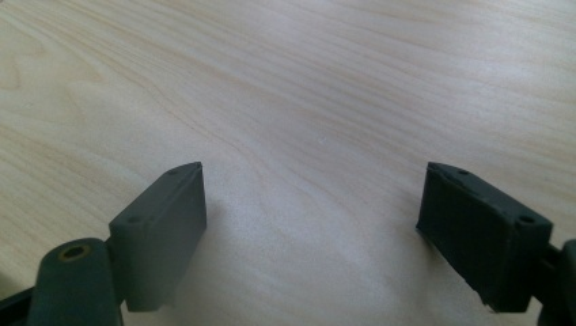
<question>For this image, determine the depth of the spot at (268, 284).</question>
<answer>Approx. 93 mm</answer>
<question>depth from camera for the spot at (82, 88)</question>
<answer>Approx. 134 mm</answer>
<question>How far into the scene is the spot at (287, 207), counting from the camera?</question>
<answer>Approx. 106 mm</answer>
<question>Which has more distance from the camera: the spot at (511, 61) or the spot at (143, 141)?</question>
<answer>The spot at (511, 61)</answer>
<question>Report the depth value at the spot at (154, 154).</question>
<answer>Approx. 117 mm</answer>
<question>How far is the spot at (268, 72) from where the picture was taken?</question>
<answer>Approx. 138 mm</answer>
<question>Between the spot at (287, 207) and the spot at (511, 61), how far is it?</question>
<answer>Approx. 131 mm</answer>
